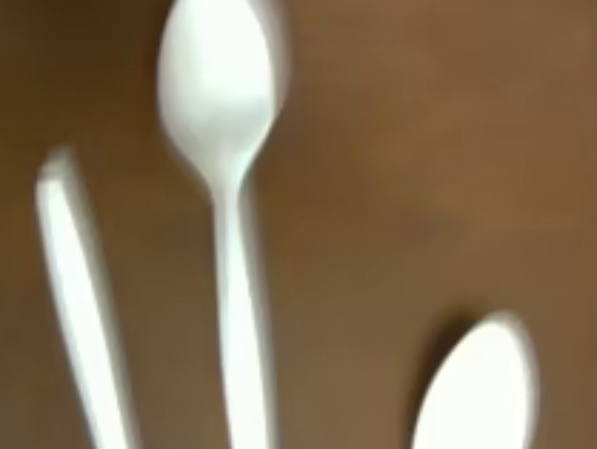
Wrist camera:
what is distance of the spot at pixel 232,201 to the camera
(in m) About 0.302 m
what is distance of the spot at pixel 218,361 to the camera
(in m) About 0.290 m
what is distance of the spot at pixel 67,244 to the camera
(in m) About 0.285 m
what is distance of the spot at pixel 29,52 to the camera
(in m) About 0.297 m
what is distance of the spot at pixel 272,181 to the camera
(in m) About 0.309 m
